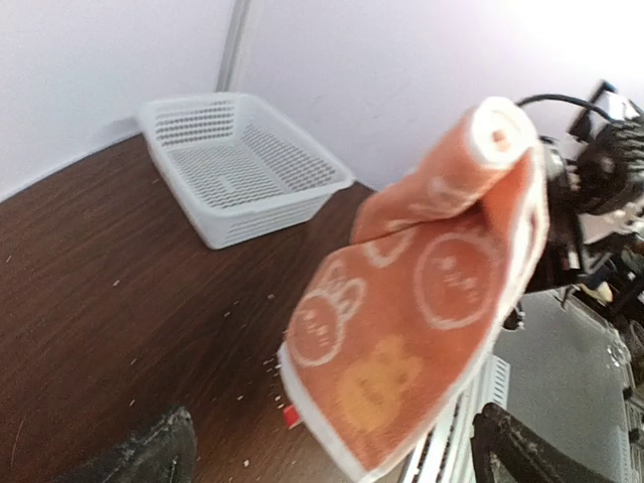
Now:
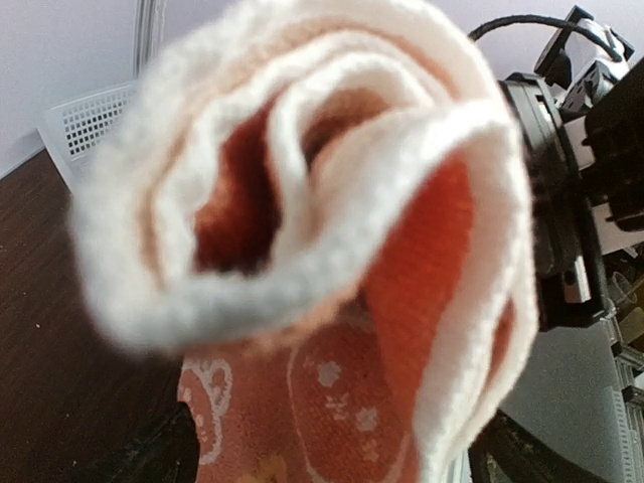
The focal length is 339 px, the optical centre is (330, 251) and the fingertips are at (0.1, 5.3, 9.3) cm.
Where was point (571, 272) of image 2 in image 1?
[565, 250]
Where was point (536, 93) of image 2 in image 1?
[553, 148]
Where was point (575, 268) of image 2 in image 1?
[568, 248]
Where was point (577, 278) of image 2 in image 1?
[568, 254]
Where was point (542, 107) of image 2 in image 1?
[555, 156]
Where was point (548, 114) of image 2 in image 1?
[560, 160]
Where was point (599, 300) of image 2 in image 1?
[582, 268]
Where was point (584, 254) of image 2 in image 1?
[574, 241]
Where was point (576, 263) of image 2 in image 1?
[568, 246]
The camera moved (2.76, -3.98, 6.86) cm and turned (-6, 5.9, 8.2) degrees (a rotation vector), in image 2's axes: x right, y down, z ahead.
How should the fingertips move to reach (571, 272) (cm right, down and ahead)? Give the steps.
Match in image 1: (565, 250)
Lens distortion: too large to triangulate
Estimated depth: about 10.1 cm
Right of the camera: about 8.7 cm
Down from the camera: about 0.7 cm
From the fingertips = (right, down, depth) - fingertips = (8.7, 0.7, 10.1) - (0.1, 5.3, 9.3) = (8.6, -4.6, 0.8) cm
Between the fingers? no
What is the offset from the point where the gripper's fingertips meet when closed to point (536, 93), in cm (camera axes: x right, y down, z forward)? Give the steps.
Match in image 1: (553, 148)
Lens distortion: too large to triangulate
Estimated depth: about 10.3 cm
Right of the camera: about 7.8 cm
Down from the camera: about -6.0 cm
From the fingertips = (right, down, depth) - fingertips = (7.8, -6.0, 10.3) - (0.1, 5.3, 9.3) = (7.7, -11.3, 1.0) cm
Between the fingers? no
